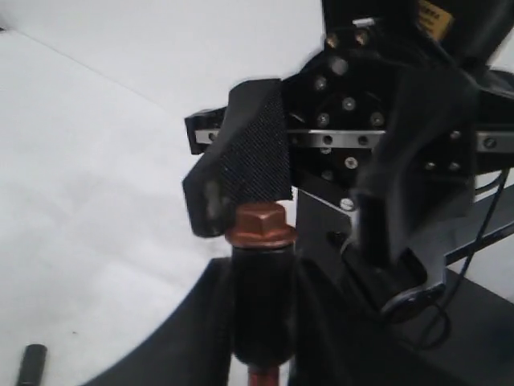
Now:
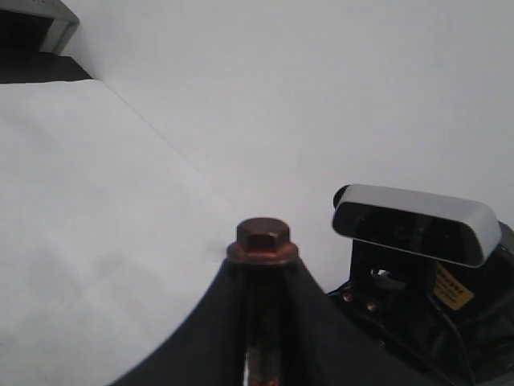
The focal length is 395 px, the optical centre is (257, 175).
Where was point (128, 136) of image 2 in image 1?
[112, 94]
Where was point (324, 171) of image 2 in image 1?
hidden
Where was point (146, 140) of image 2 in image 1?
[132, 94]
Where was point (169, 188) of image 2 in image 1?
[163, 135]
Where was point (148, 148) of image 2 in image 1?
[134, 101]
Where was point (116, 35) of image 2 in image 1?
out of view
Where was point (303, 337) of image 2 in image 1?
on the gripper
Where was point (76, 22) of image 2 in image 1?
out of view
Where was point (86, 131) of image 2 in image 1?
[67, 99]
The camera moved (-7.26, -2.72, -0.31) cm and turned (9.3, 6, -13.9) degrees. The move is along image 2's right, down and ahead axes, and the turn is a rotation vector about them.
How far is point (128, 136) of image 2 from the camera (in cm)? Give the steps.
Match in image 1: (112, 94)
Lens distortion: small
With the camera's turn undone = (112, 94) rotated by (-9.3, -6, 13.9) degrees = (85, 119)
Parallax in x = 85 - 128 = -43 px
Pixels from centre = 85 - 257 = -172 px
Depth = (focal length * move right - pixels from centre * move ahead) / parallax = (395 * (-7.26) - (-172) * (-0.31)) / (-43) = (-2867.7 - 53.32) / (-43) = -2921.02 / (-43) = 67.9 cm
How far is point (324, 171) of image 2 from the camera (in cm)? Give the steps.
Match in image 1: hidden, so can't triangulate
Depth ≈ 67.3 cm
